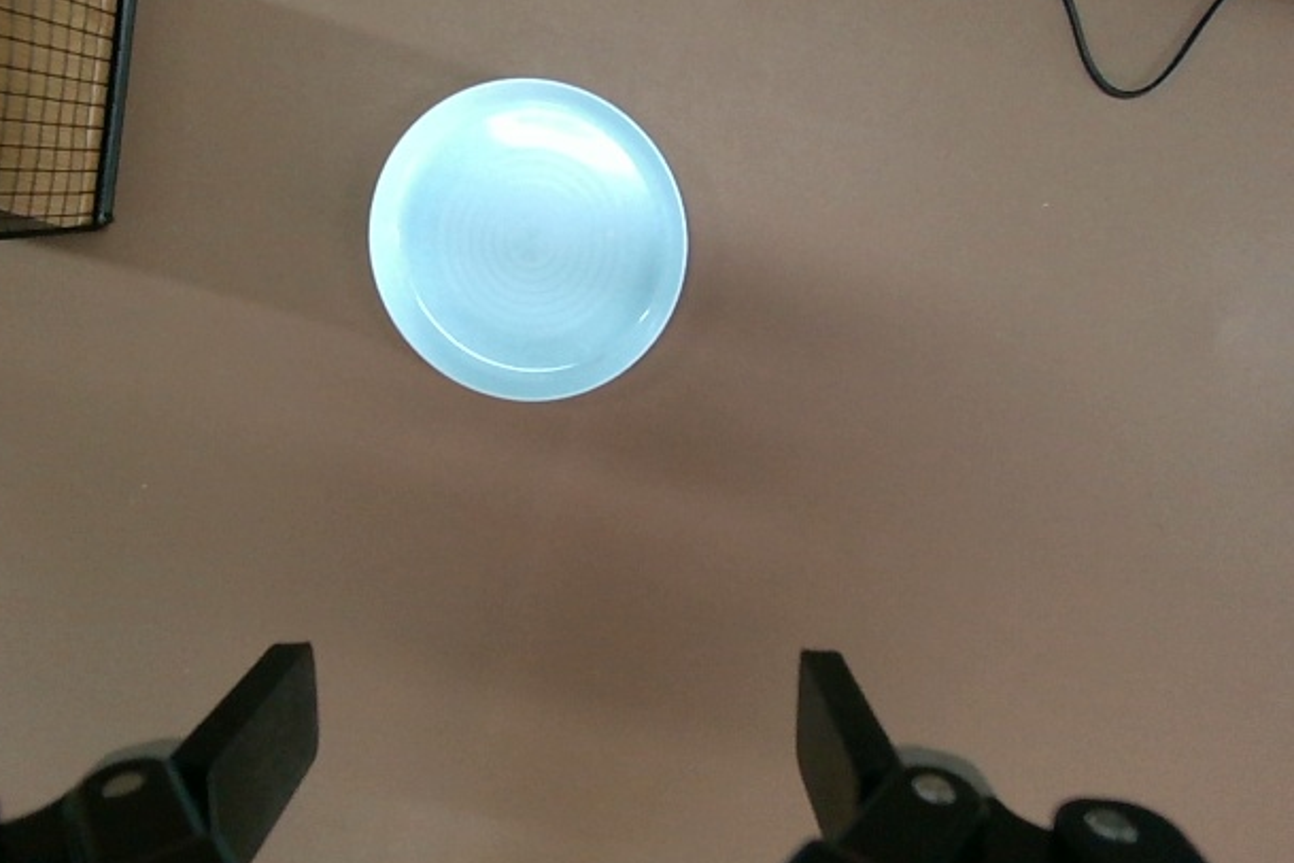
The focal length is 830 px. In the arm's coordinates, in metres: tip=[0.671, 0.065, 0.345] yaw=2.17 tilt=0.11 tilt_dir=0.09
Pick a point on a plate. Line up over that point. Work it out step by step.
Plate: at (525, 220)
Spot straight below the gripper: (624, 353)
Error right in the picture ≈ -0.059 m
Error up in the picture ≈ 0.079 m
Picture right, in the arm's axes = (cos(yaw), sin(yaw)) = (cos(2.17), sin(2.17)) = (-0.564, 0.826)
Picture up, in the arm's axes = (-sin(yaw), cos(yaw)) = (-0.826, -0.564)
Move = error right × picture right + error up × picture up = -0.059 × (-0.564, 0.826) + 0.079 × (-0.826, -0.564) = (-0.032, -0.093) m
New position = tip + move = (0.671, 0.065) + (-0.032, -0.093) = (0.639, -0.028) m
Length of the move = √((-0.032)² + (-0.093)²) = 0.098 m
Lined up before the move (within 0.02 m)? 0.098 ≥ 0.02, so no
